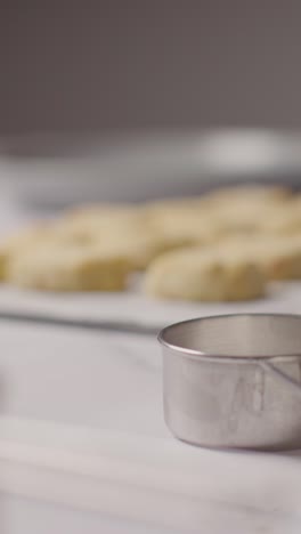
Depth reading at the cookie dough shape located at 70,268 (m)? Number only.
0.598
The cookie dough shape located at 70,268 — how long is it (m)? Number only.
0.056
